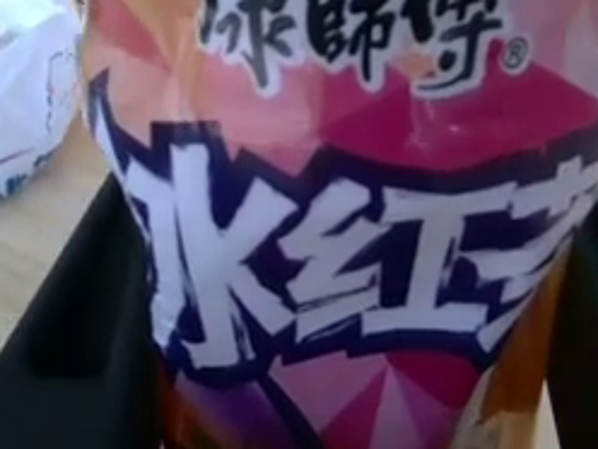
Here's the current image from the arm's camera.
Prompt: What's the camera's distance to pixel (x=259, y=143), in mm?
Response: About 67 mm.

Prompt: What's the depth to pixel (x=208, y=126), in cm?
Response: About 6.8 cm.

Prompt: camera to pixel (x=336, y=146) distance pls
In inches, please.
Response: About 2.6 in.

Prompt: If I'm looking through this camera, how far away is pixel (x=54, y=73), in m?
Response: About 0.523 m.

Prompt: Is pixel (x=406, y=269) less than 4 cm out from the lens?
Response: No.

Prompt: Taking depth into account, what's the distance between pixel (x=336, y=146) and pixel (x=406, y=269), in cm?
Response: About 1.5 cm.

